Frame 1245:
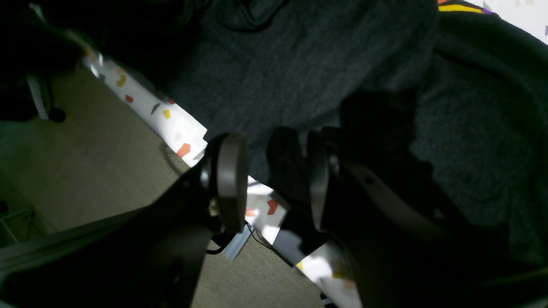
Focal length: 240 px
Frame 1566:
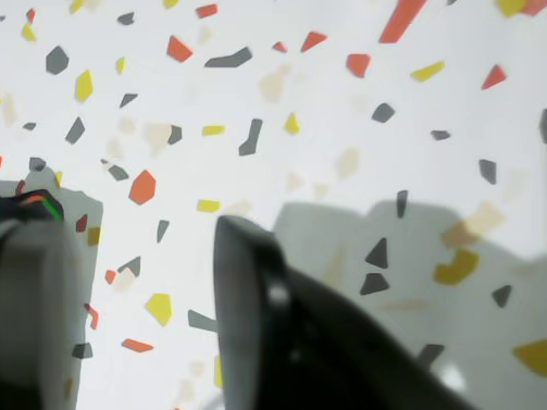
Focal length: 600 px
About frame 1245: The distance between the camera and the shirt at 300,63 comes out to 173mm.
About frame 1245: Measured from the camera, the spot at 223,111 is 187mm away.
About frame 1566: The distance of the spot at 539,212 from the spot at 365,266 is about 51mm.
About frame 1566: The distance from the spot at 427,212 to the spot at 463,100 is 38mm.
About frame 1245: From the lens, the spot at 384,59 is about 164mm away.
